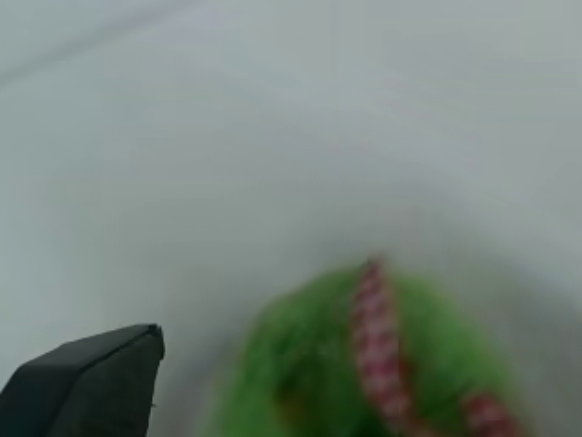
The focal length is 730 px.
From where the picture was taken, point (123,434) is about 0.085 meters away.
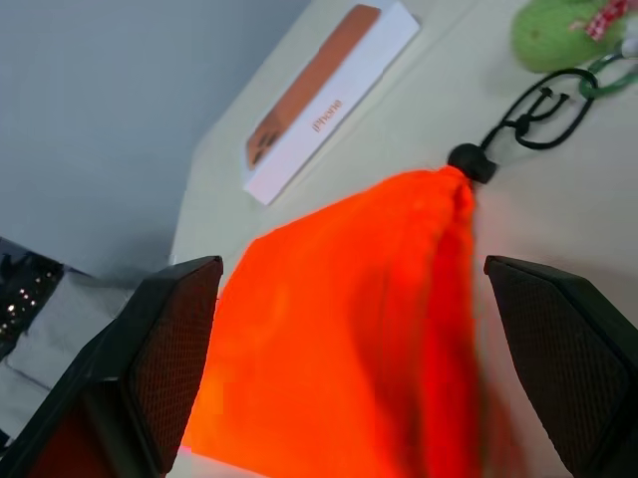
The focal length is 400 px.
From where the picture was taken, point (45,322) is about 0.840 meters away.
